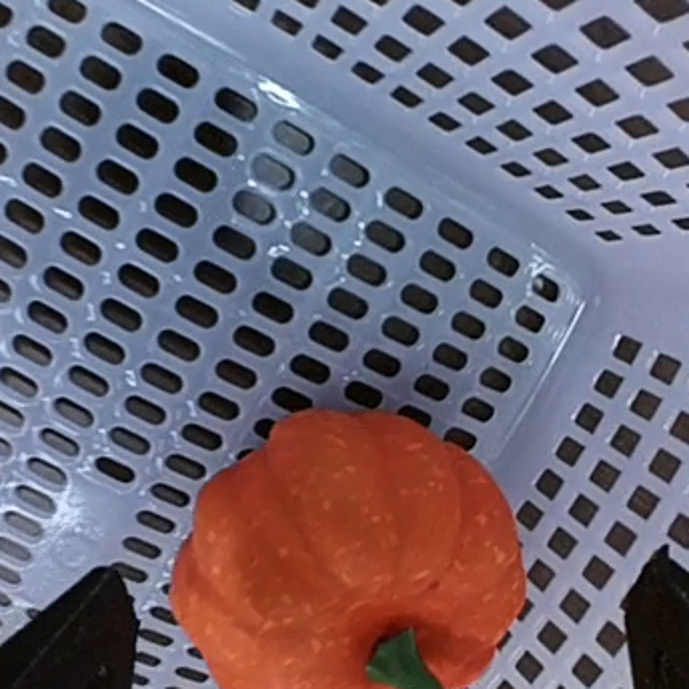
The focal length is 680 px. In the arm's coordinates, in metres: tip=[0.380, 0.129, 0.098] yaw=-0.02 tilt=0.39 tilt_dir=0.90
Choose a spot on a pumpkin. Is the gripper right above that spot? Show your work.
Pumpkin: pixel (349, 559)
Spot straight below the gripper: (344, 527)
Error right in the image ≈ 0.000 m
Error up in the image ≈ -0.007 m
Image right, in the arm's axes = (cos(yaw), sin(yaw)) = (cos(-0.02), sin(-0.02)) = (1.000, -0.020)
Image up, in the arm's axes = (-sin(yaw), cos(yaw)) = (0.020, 1.000)
Move = error right · image right + error up · image up = 0.000 · (1.000, -0.020) + (-0.007) · (0.020, 1.000) = (0.000, -0.007) m
New position = tip + move = (0.380, 0.129) + (0.000, -0.007) = (0.380, 0.122) m
Length of the move = √(0.000² + (-0.007)²) = 0.007 m
Lined up (within 0.02 m)? 0.007 < 0.02, so yes
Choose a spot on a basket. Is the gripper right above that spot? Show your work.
Basket: pixel (455, 101)
Spot straight below the gripper: (344, 527)
Error right in the image ≈ 0.030 m
Error up in the image ≈ 0.079 m
Image right, in the arm's axes = (cos(yaw), sin(yaw)) = (cos(-0.02), sin(-0.02)) = (1.000, -0.020)
Image up, in the arm's axes = (-sin(yaw), cos(yaw)) = (0.020, 1.000)
Move = error right · image right + error up · image up = 0.030 · (1.000, -0.020) + 0.079 · (0.020, 1.000) = (0.032, 0.078) m
New position = tip + move = (0.380, 0.129) + (0.032, 0.078) = (0.412, 0.207) m
Length of the move = √(0.032² + 0.078²) = 0.084 m
Lined up (within 0.02 m)? 0.084 ≥ 0.02, so no
